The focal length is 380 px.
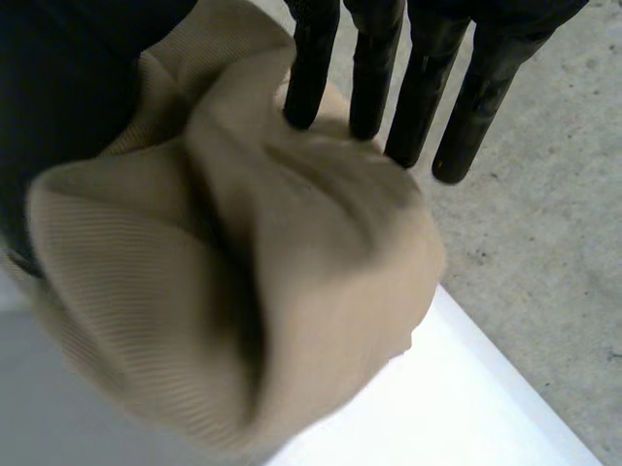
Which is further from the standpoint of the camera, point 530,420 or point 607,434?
point 607,434

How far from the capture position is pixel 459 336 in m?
0.431

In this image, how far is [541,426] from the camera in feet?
1.335

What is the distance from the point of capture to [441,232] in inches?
23.31

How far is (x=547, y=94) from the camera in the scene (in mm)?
533

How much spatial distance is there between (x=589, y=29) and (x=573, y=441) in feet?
1.772

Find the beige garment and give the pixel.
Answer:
[244,291]

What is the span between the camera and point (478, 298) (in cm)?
56.8

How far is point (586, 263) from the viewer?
509mm

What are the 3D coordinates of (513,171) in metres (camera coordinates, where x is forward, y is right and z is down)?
(0.551, 0.298, -0.085)

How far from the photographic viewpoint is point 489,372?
41.2cm

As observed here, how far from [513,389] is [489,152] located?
32.7 centimetres

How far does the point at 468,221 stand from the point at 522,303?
13.7cm

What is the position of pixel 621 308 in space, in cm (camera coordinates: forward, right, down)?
(49.2, 40.7, 10.2)

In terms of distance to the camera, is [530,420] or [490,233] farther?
[490,233]

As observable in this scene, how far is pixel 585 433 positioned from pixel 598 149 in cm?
38.0

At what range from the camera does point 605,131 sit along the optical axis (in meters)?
0.502
